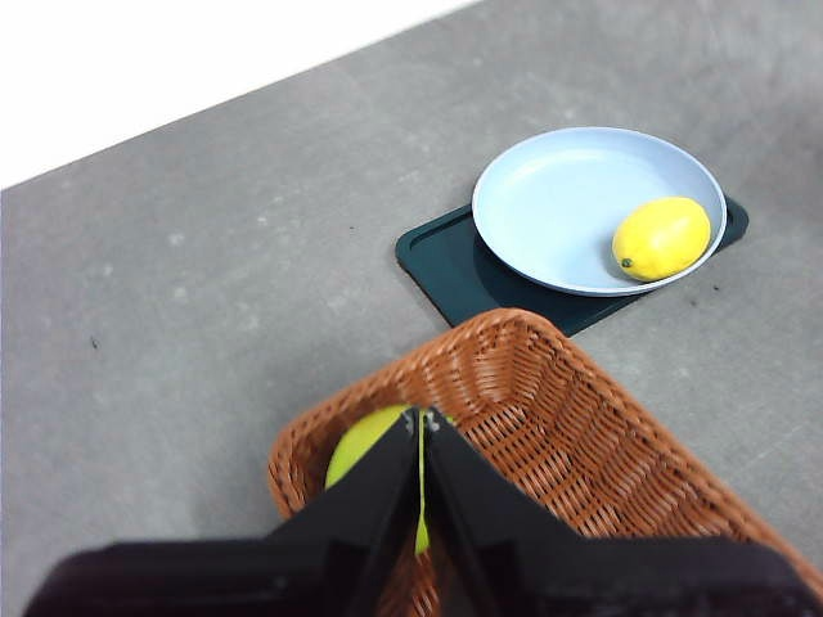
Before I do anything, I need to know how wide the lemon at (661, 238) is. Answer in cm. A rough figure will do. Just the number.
7
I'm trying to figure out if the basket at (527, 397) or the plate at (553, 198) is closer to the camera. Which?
basket
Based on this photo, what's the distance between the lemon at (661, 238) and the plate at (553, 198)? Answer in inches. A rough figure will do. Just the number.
5
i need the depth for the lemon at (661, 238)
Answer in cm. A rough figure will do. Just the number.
43
